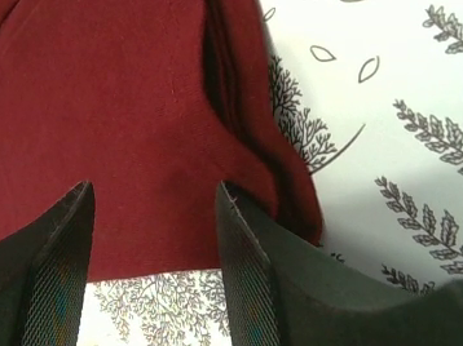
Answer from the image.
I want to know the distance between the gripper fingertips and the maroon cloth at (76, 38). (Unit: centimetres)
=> Measured at the fingertips, my distance to the maroon cloth at (76, 38) is 7.6 centimetres.
